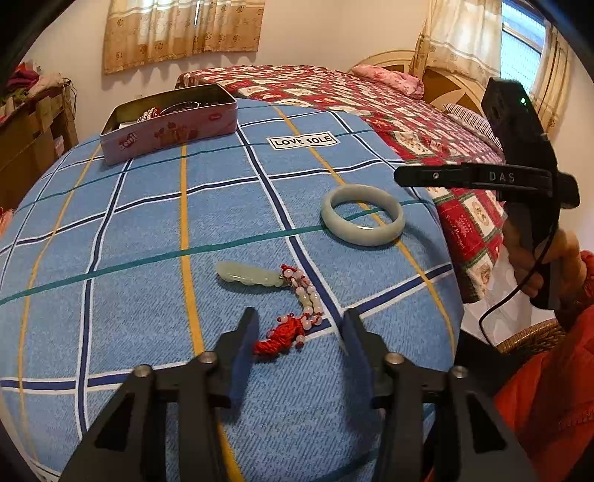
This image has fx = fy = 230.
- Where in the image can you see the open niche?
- Open niche not found.
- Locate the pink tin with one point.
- (171, 126)
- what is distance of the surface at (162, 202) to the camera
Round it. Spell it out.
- Seventeen centimetres.
